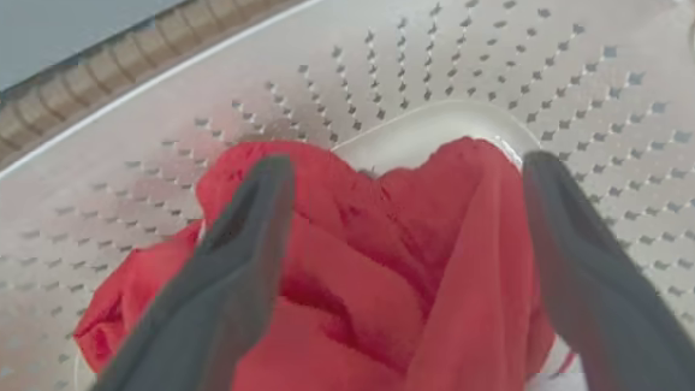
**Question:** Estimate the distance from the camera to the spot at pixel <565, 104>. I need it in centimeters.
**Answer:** 24.9 centimetres

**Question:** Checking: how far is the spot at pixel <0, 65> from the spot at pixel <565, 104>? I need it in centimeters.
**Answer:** 24.3 centimetres

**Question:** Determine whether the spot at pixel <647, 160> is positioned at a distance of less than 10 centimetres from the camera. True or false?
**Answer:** False

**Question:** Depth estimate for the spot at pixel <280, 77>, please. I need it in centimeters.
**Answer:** 18.9 centimetres

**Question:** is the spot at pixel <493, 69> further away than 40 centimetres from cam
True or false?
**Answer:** False

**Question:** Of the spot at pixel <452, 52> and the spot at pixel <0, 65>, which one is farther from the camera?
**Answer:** The spot at pixel <0, 65>

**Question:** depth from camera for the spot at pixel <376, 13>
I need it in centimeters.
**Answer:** 17.7 centimetres

